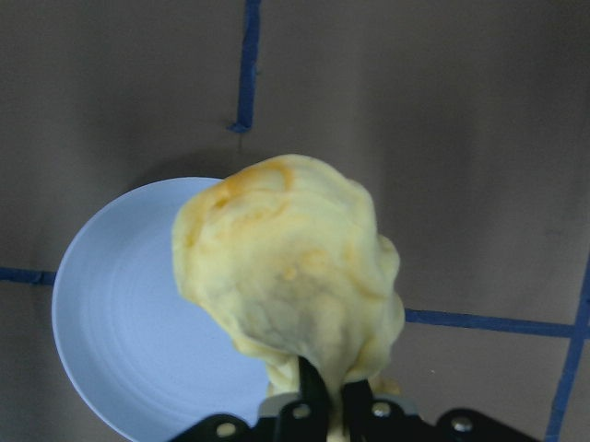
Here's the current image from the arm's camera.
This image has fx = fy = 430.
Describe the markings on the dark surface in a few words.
Straight blue tape-like lines

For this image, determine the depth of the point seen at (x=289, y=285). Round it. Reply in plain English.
The point seen at (x=289, y=285) sits 14 cm from the camera.

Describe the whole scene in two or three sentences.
A black gripper at the bottom of the view holds a soft-looking, pale yellow, crumpled item. Behind it, a round light blue plate rests on a dark grey surface. Straight blue lines that look like tape run across the surface.

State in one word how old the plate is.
Unknown

